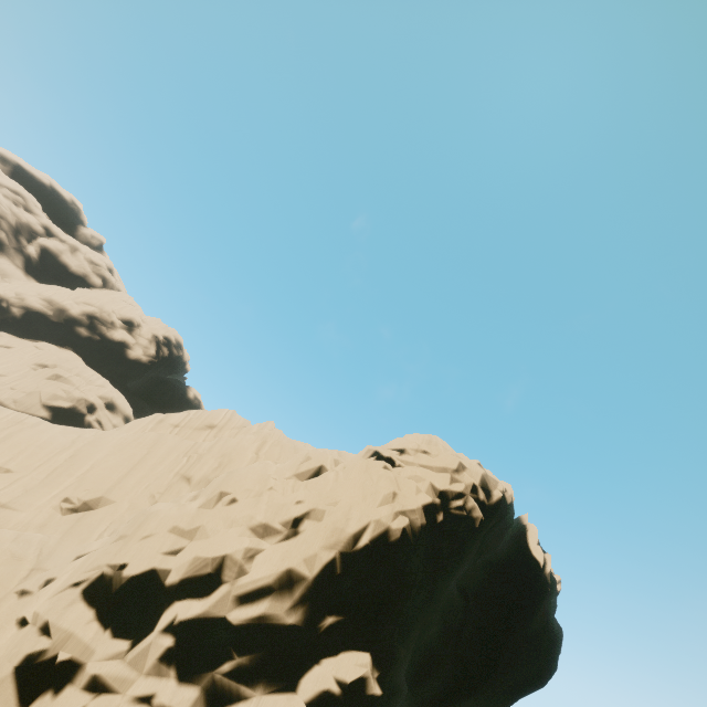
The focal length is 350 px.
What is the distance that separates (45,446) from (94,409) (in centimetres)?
4889

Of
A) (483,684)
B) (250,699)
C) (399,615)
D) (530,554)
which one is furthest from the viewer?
(530,554)

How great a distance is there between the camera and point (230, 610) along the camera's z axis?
11.4 m

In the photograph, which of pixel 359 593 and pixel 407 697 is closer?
pixel 359 593

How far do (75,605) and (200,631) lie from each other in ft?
14.7

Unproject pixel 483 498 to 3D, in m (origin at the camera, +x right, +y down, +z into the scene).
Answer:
(6.28, 7.03, 17.11)

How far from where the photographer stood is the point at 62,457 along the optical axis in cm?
2223

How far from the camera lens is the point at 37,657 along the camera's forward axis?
35.2 feet

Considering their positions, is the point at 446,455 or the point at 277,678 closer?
the point at 277,678

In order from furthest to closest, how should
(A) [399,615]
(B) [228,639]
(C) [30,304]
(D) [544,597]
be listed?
(C) [30,304] → (D) [544,597] → (A) [399,615] → (B) [228,639]

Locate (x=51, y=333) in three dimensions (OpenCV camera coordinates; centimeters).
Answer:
(-6335, -429, 7412)

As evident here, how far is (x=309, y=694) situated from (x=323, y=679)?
19.7 inches

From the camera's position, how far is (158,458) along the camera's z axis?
82.4 ft

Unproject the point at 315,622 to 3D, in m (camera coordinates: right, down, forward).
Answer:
(-1.23, 8.66, 11.38)

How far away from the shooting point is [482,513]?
16.9 meters

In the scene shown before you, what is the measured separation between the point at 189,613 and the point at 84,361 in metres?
82.8

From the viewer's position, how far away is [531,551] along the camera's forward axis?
1897cm

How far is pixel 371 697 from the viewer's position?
10375 millimetres

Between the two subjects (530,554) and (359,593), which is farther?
(530,554)

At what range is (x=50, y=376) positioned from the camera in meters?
60.9

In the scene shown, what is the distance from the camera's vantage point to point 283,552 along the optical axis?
40.5ft

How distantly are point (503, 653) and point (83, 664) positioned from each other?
50.4 feet

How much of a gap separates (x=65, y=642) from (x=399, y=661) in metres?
10.5
